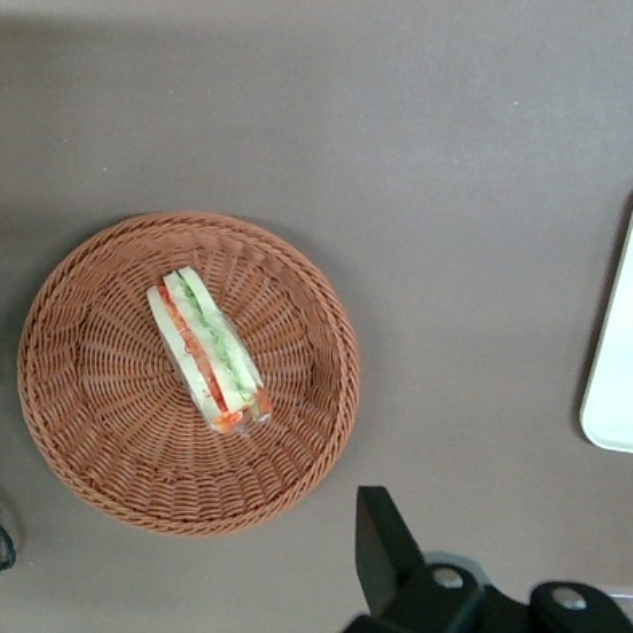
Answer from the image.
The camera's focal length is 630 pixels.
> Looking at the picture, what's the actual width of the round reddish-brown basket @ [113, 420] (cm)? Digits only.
29
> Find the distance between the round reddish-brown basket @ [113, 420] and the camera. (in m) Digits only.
0.59
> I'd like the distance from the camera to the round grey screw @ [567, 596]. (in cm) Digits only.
10
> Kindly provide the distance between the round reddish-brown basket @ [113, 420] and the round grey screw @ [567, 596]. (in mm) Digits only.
538
